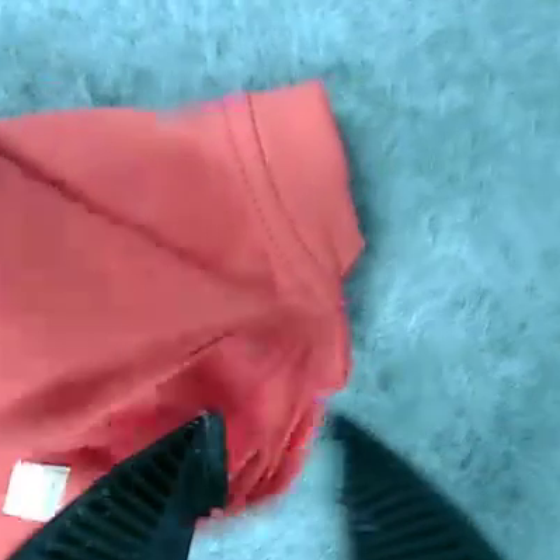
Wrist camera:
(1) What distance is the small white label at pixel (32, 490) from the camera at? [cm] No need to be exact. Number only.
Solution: 17
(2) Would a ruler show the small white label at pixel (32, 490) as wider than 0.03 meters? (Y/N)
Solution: N
